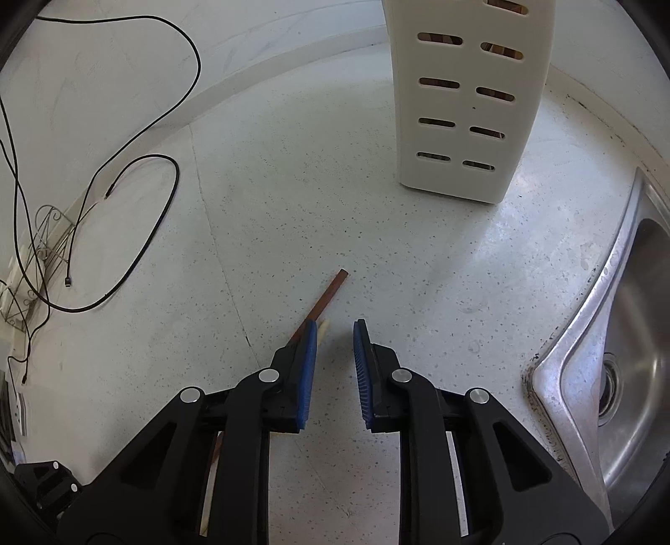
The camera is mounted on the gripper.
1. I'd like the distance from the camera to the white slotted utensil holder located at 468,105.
Looks like 3.8 inches.
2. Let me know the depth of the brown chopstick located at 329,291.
It's 5.7 inches away.
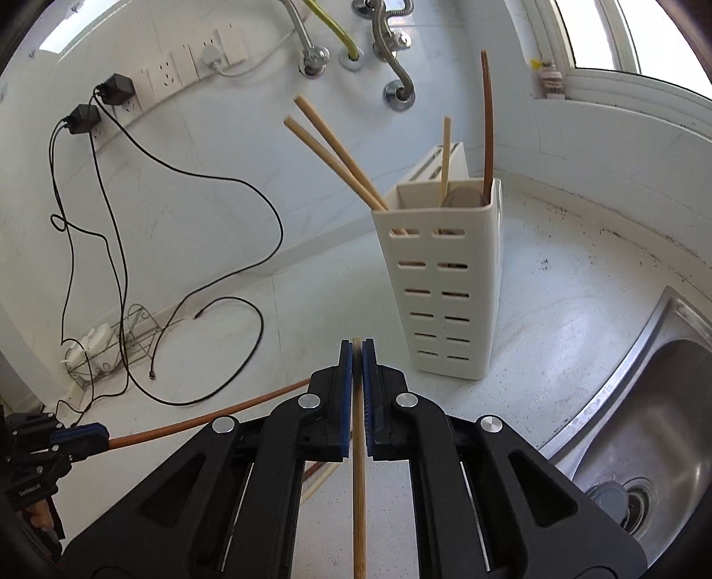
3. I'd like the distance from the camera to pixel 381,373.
Looks like 3.8 inches.
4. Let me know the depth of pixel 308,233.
It's 20.6 inches away.
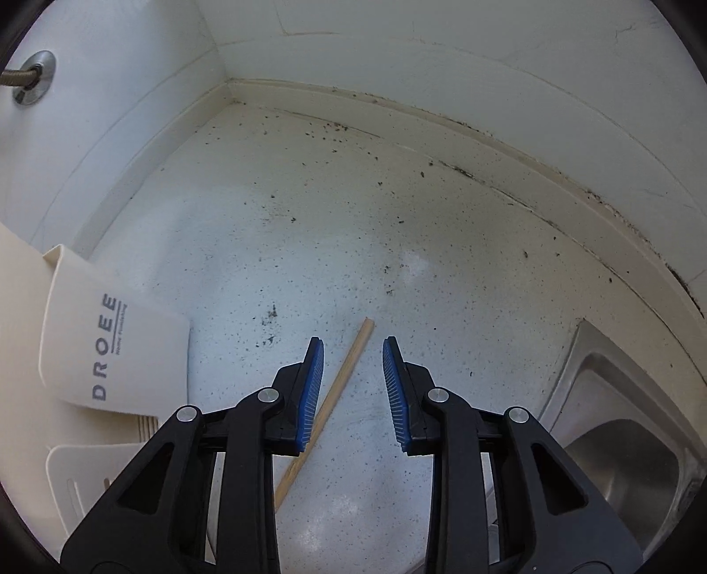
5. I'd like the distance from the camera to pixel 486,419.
Looks like 2.8 inches.
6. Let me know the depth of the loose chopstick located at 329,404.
It's 5.8 inches away.
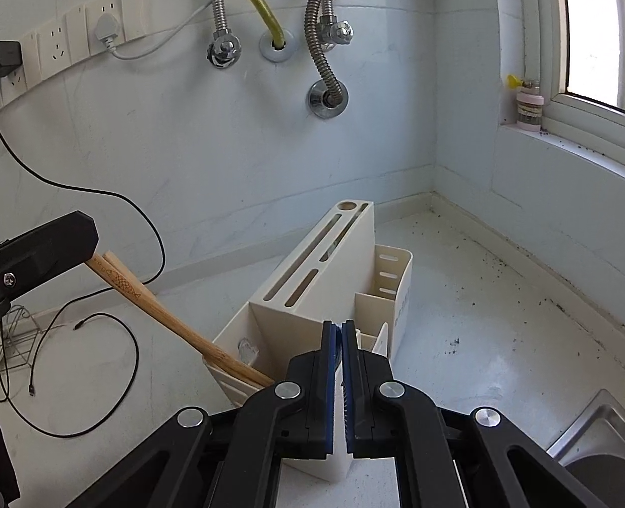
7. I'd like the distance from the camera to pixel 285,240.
Looks like 21.3 inches.
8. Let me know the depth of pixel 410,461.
It's 2.1 inches away.
